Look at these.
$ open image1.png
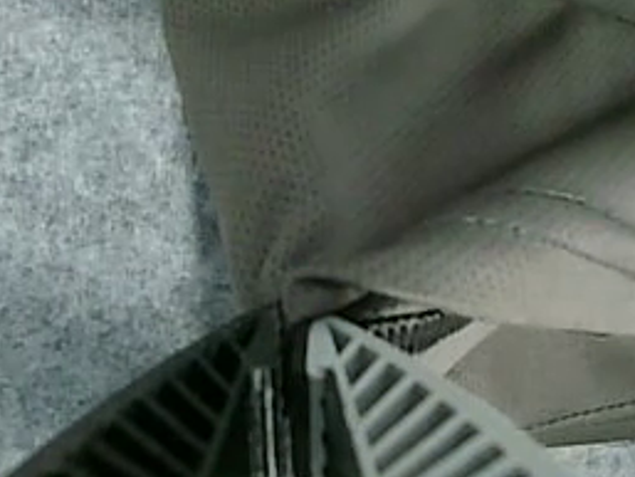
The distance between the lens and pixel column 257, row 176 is 175 mm.
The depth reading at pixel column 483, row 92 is 182 mm.
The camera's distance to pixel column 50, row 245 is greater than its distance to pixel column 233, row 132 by 51 mm.
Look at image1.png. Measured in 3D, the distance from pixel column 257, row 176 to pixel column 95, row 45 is 58 mm.
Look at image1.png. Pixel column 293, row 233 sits 169 mm from the camera.
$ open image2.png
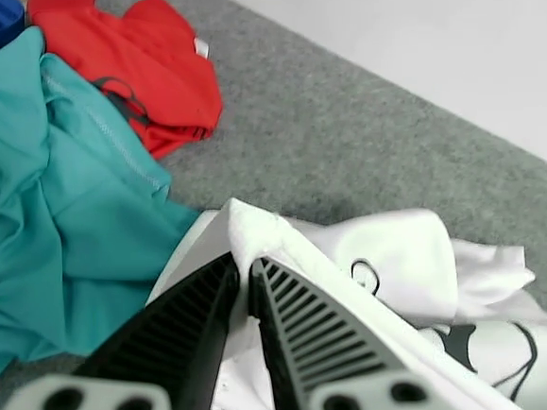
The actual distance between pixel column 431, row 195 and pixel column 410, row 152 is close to 45 mm.
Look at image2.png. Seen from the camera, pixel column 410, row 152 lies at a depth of 395 mm.
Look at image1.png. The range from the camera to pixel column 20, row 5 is 211 mm.
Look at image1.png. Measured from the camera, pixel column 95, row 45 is 214 mm away.
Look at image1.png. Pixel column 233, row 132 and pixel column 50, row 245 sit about 68 mm from each other.
